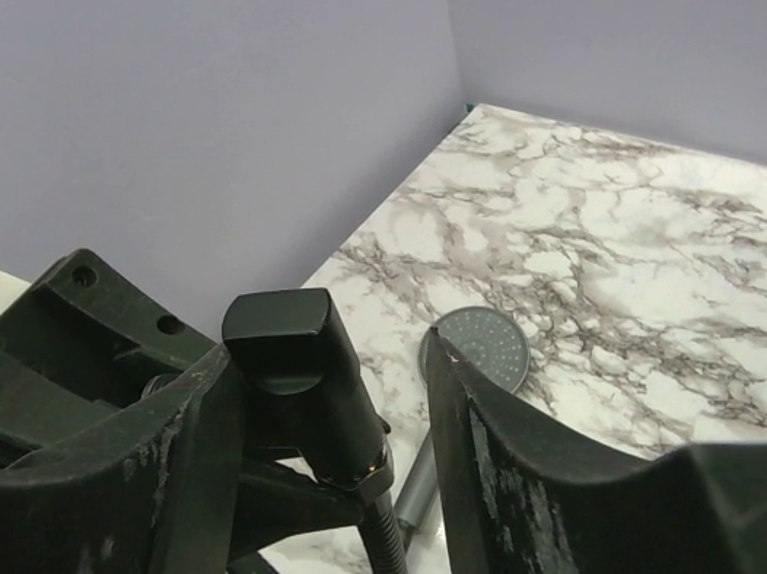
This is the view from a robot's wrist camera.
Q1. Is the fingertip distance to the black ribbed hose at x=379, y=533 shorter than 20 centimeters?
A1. yes

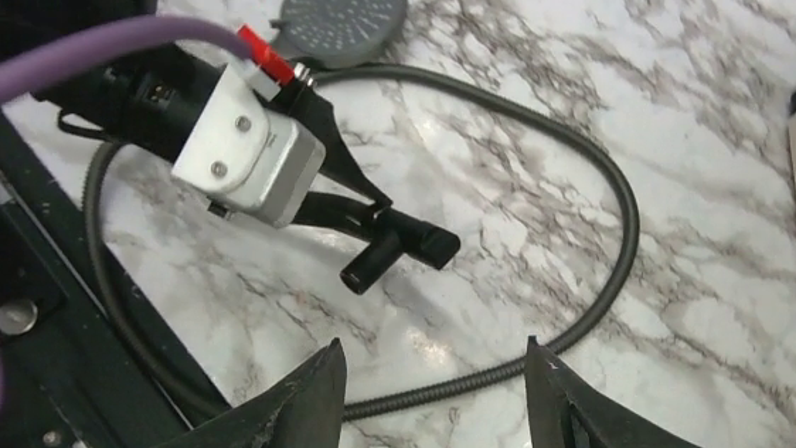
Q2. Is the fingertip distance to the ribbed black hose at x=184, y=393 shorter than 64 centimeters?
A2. yes

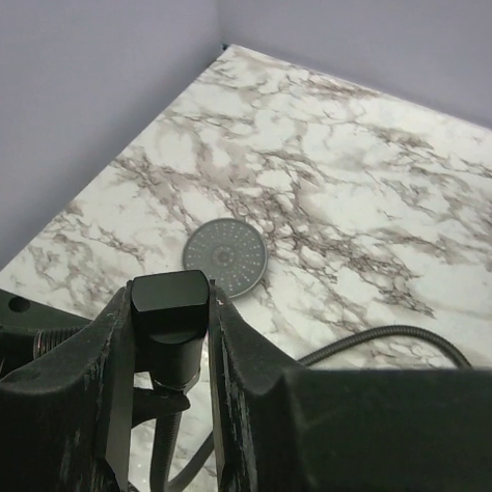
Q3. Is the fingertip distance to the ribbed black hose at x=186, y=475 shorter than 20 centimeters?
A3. no

